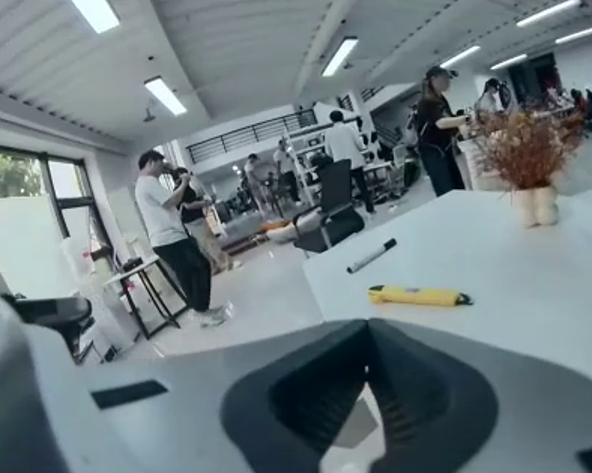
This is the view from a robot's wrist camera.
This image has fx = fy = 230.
point (440, 183) z distance from camera:
1.75 m
distance camera to point (220, 72):
3.02 m
point (437, 3) vs point (410, 234) nearer camera:
Point (410, 234)
point (427, 155) z-depth:
1.71 m
camera depth of point (265, 266):
3.24 m
